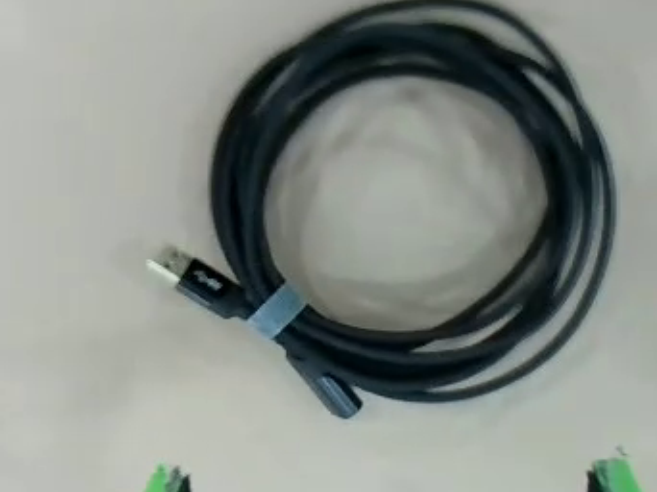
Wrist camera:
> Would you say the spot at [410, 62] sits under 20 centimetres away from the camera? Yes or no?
no
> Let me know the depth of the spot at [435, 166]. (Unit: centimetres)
roughly 25 centimetres
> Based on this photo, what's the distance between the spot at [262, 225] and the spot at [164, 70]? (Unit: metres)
roughly 0.07 metres
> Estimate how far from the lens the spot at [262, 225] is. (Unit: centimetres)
roughly 24 centimetres
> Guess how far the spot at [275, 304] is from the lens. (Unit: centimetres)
roughly 23 centimetres
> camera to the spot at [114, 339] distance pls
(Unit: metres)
roughly 0.26 metres
